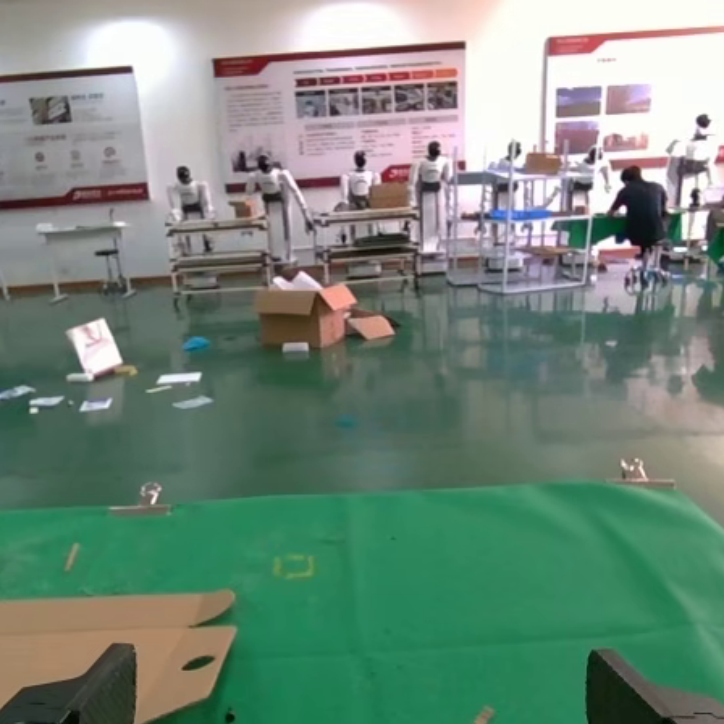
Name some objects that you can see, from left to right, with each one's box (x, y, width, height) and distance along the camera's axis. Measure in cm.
1. white desk: [36, 221, 93, 83], 649.2 cm
2. small cardboard scrap: [66, 318, 57, 59], 405.9 cm
3. metal binder clip: [110, 483, 61, 33], 80.7 cm
4. metal rack cart: [166, 217, 106, 87], 677.8 cm
5. white humanoid robot: [168, 166, 49, 89], 639.6 cm
6. wall poster board: [213, 42, 252, 149], 627.9 cm
7. white humanoid robot: [246, 154, 68, 109], 650.7 cm
8. metal rack cart: [314, 207, 106, 77], 679.8 cm
9. white humanoid robot: [339, 150, 42, 89], 653.2 cm
10. white humanoid robot: [409, 141, 43, 113], 673.2 cm
11. white humanoid robot: [666, 115, 53, 92], 602.0 cm

